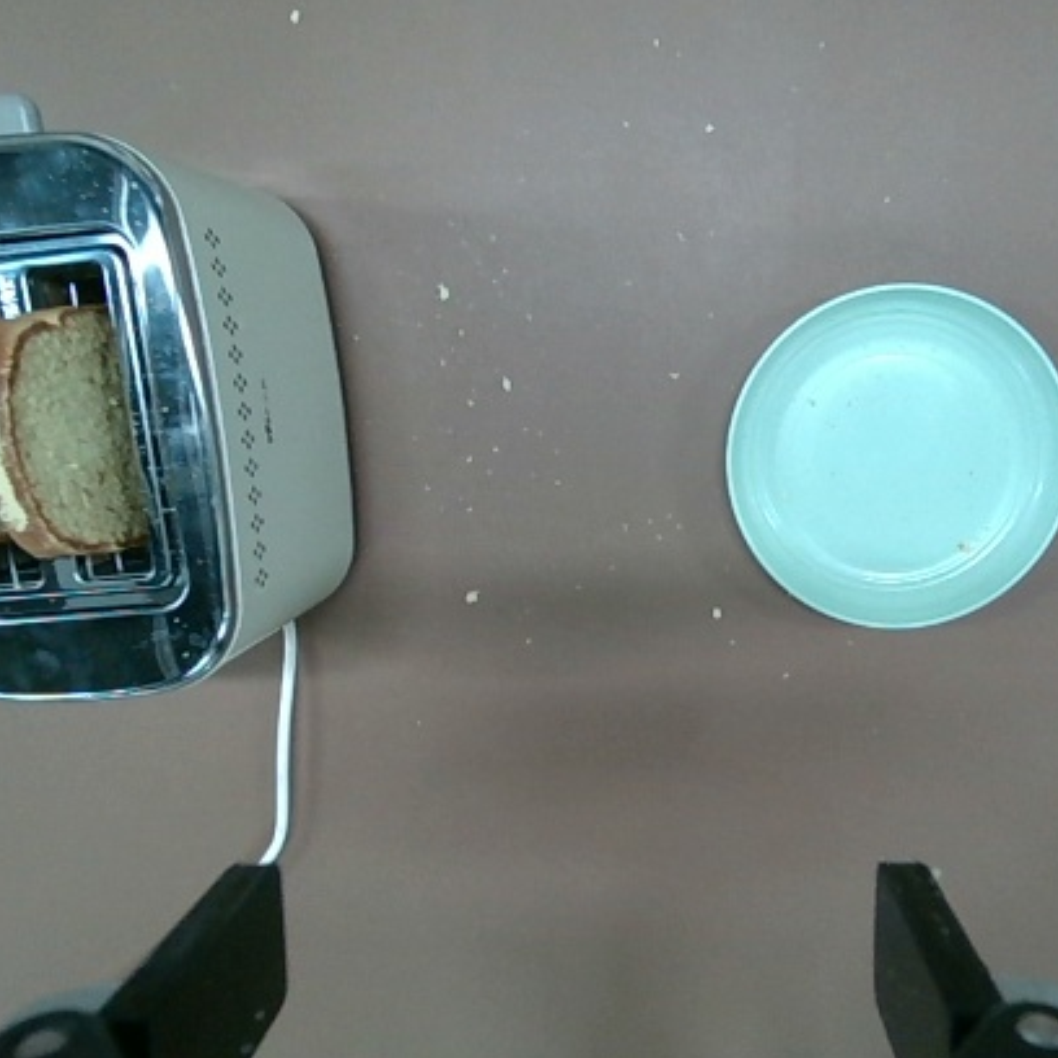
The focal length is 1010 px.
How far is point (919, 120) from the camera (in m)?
0.564
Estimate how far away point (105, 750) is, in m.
0.650
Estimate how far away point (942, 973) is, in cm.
11.7
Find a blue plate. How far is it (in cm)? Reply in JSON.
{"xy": [901, 455], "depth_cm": 58.7}
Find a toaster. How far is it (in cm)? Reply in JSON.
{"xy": [24, 219], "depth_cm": 41.8}
